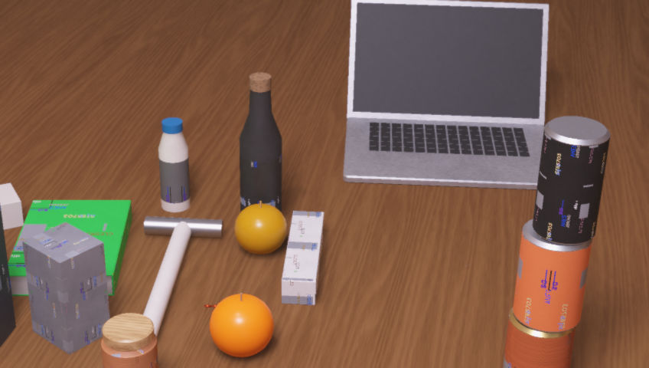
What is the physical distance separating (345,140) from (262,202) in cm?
32.6

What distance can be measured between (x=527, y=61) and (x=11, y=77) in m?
0.962

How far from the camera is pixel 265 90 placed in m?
1.529

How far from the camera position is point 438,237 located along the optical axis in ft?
5.301

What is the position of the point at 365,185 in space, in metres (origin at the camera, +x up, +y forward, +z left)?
(-0.003, 1.753, -0.064)

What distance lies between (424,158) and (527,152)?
0.175m

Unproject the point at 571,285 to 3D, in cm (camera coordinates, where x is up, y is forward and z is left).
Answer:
(-10.7, 118.7, -26.2)

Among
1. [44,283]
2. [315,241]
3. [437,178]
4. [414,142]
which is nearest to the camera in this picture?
[44,283]

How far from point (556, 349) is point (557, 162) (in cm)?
22.7

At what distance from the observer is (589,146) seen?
110.9cm

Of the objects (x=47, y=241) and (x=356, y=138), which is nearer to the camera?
(x=47, y=241)

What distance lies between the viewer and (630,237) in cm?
162.7

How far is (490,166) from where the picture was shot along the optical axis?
5.891ft

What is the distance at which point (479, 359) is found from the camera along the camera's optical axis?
135.5 cm

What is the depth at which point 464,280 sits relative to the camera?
1515mm

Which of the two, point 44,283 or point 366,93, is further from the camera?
point 366,93

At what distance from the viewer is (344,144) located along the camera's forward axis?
1886 mm
